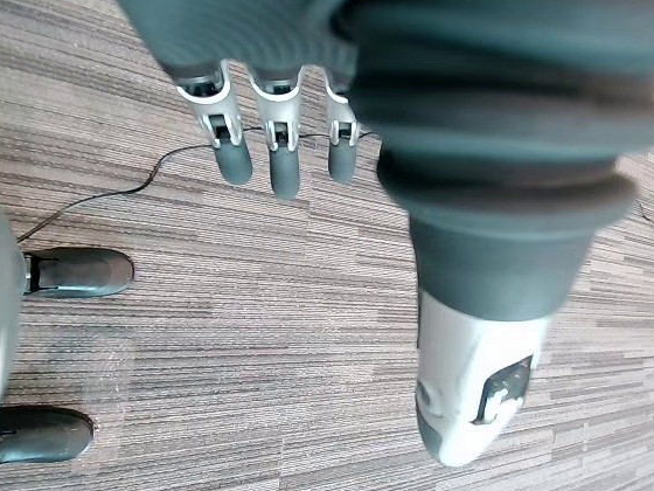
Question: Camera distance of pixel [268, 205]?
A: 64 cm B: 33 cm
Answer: A

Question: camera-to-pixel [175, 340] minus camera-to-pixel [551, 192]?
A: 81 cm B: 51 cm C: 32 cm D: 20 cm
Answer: B

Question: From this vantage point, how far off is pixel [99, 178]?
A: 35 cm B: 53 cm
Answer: B

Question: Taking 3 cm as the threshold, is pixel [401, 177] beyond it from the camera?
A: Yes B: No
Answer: A

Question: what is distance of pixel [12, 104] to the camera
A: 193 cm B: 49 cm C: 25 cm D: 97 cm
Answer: B

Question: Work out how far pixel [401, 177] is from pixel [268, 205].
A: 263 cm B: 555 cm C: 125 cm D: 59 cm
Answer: D

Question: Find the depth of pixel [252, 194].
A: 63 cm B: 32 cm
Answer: A

